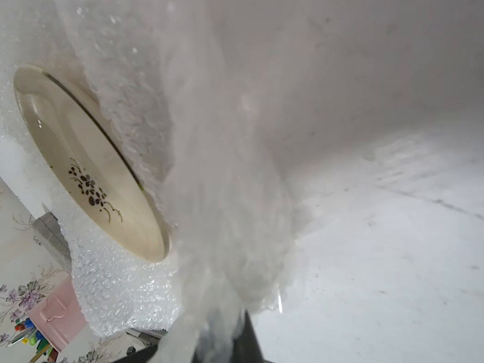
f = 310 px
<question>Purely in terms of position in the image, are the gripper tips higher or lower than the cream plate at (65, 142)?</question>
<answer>lower</answer>
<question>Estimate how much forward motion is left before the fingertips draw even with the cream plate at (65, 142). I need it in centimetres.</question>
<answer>16.1</answer>
